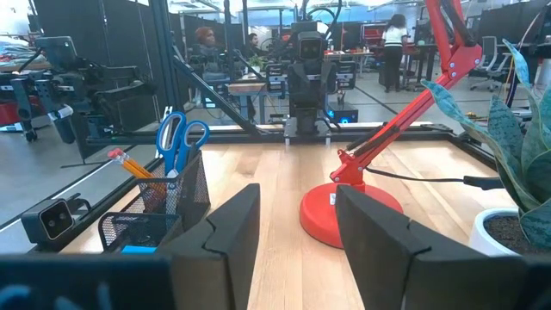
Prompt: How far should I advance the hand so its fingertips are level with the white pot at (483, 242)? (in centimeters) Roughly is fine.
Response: 12

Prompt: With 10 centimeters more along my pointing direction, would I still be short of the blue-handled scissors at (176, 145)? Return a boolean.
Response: True

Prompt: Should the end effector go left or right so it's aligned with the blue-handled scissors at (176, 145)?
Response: left

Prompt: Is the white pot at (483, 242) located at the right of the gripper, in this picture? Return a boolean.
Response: True

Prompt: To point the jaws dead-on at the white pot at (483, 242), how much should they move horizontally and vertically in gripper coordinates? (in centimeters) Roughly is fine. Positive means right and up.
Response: 18, -11

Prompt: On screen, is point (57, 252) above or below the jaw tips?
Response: Below

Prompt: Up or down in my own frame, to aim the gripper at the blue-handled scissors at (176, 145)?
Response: down

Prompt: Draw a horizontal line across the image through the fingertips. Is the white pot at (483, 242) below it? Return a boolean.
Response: True

